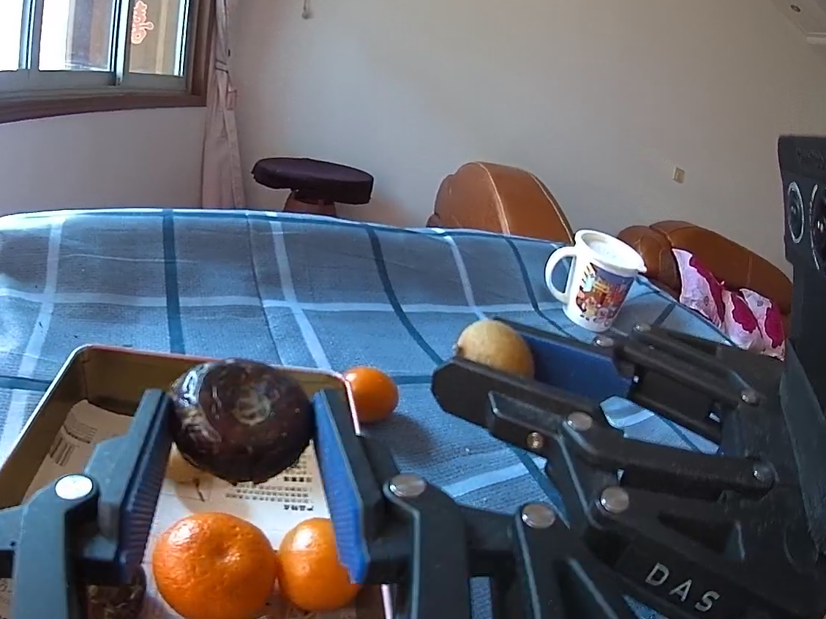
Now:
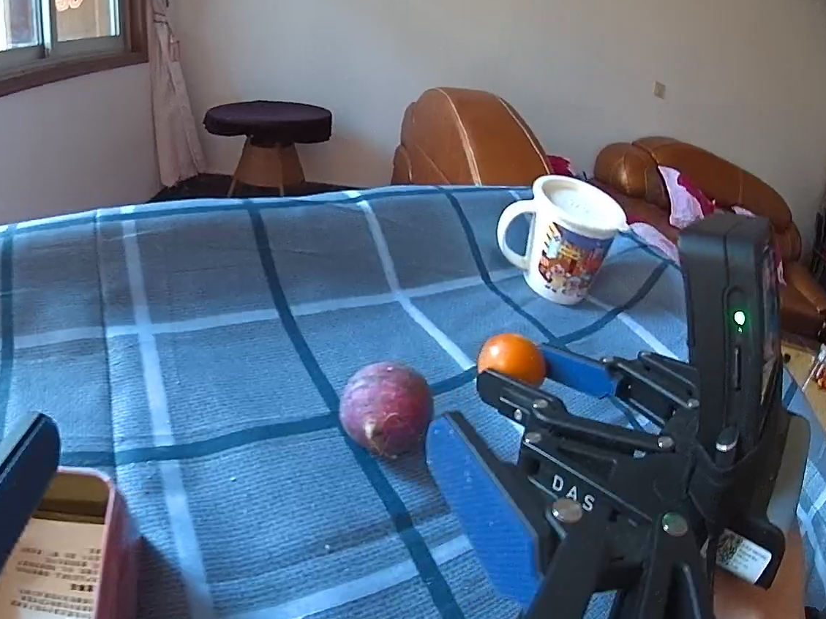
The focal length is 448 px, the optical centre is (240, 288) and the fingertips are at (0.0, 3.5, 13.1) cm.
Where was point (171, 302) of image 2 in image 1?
[312, 288]
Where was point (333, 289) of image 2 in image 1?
[430, 297]
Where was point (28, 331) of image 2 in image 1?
[192, 294]
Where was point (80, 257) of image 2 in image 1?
[234, 243]
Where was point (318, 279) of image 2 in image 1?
[418, 288]
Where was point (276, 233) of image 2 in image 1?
[387, 250]
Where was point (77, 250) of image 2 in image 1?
[232, 237]
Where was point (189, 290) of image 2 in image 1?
[324, 281]
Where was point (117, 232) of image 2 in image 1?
[266, 228]
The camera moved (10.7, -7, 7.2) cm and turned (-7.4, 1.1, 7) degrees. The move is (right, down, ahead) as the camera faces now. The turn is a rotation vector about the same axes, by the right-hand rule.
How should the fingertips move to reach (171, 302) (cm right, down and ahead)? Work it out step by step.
Match in image 1: (312, 288)
Lens distortion: small
Without the rotation = (312, 288) rotated by (7.4, -1.1, -7) degrees = (300, 222)
Parallax in x = 300 - 171 = 129 px
Pixels from centre = 300 - 240 = 60 px
Depth = (focal length * move right - pixels from centre * move ahead) / parallax = (448 * 10.7 - 60 * 7.2) / 129 = (4793.6 - 432) / 129 = 4361.6 / 129 = 33.8 cm
Right of the camera = (x - centre x) * depth / focal length = (171 - 240) * 33.8 / 448 = -5.2 cm
Down from the camera = (y - centre y) * depth / focal length = (302 - 288) * 33.8 / 448 = 1.1 cm
Offset = (right, down, depth) - fingertips = (-5.2, 1.1, 33.8) - (0.0, 3.5, 13.1) = (-5.2, -2.4, 20.7) cm
Between the fingers? no
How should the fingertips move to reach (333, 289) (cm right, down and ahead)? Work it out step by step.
Match in image 1: (430, 297)
Lens distortion: too large to triangulate
Depth by eye ~ 36.1 cm
Right of the camera = (x - centre x) * depth / focal length = (333 - 240) * 36.1 / 448 = 7.5 cm
Down from the camera = (y - centre y) * depth / focal length = (289 - 288) * 36.1 / 448 = 0.1 cm
Offset = (right, down, depth) - fingertips = (7.5, 0.1, 36.1) - (0.0, 3.5, 13.1) = (7.5, -3.4, 23.0) cm
Between the fingers? no
